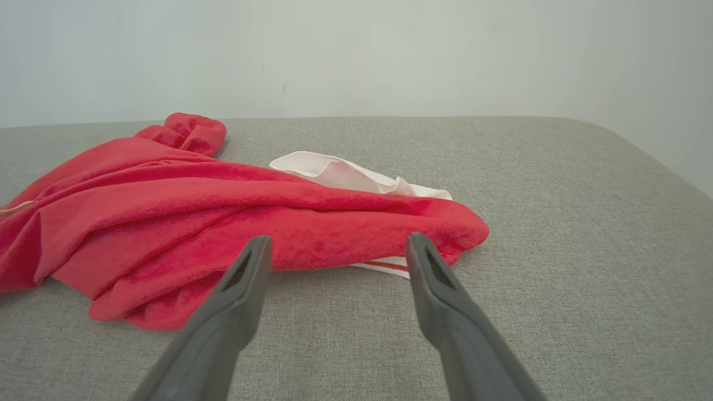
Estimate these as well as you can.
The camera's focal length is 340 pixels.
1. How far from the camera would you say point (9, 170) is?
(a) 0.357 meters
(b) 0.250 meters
(a) 0.357 meters
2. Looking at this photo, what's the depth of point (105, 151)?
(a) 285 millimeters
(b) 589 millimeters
(a) 285 millimeters
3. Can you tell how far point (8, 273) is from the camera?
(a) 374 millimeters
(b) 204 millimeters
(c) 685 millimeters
(b) 204 millimeters
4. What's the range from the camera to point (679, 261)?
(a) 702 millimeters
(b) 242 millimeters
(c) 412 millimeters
(b) 242 millimeters
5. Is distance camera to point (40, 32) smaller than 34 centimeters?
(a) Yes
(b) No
(b) No
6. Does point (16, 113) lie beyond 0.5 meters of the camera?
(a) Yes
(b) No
(a) Yes
